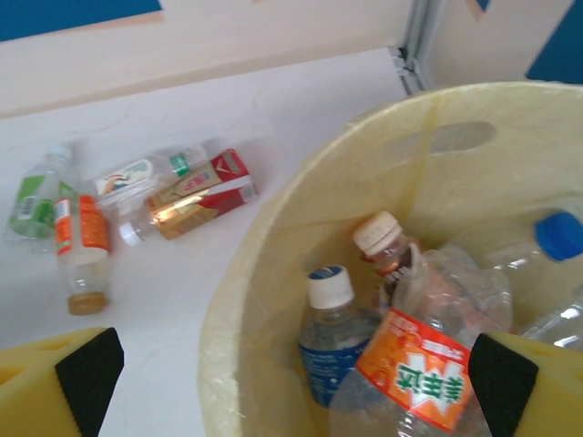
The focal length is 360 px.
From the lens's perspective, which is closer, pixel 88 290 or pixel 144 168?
pixel 88 290

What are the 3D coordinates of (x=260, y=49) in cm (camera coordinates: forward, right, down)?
(59.5, -4.9, -28.2)

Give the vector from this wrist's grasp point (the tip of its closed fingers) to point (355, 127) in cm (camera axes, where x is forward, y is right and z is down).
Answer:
(8.4, 3.1, -7.9)

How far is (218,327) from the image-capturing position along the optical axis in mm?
147

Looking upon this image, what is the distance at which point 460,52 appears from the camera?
1.698 feet

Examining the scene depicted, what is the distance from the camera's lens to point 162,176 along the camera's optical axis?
1.577 feet

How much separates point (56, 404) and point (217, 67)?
0.620 metres

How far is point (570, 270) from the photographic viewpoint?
256 millimetres

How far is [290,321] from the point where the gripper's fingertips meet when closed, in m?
0.144

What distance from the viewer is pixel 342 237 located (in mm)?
254

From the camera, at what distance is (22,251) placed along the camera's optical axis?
1.659 ft

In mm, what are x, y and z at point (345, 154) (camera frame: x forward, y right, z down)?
(185, 29, -33)

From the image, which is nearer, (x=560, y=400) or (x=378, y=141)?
(x=560, y=400)

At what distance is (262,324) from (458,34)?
20.86 inches

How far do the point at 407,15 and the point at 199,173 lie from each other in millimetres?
435

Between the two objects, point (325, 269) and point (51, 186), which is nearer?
point (325, 269)

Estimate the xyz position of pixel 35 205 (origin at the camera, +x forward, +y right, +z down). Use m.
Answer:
(0.471, -0.337, -0.018)

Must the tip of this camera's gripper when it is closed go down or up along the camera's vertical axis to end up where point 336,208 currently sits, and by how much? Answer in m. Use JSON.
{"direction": "up", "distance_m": 0.040}

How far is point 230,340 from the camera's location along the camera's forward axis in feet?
0.469

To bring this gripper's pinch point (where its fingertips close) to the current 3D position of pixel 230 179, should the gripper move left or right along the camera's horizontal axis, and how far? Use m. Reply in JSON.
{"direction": "left", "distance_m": 0.075}

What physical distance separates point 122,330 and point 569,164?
475mm

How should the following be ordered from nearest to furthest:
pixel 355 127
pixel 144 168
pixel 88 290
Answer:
1. pixel 355 127
2. pixel 88 290
3. pixel 144 168

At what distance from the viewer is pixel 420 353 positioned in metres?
0.196

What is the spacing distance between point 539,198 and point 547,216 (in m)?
0.018

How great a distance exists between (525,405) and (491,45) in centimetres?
49.9

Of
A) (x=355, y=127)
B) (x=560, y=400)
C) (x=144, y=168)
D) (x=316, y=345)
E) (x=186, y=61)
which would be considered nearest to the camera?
(x=560, y=400)

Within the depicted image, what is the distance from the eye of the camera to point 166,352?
1.409ft
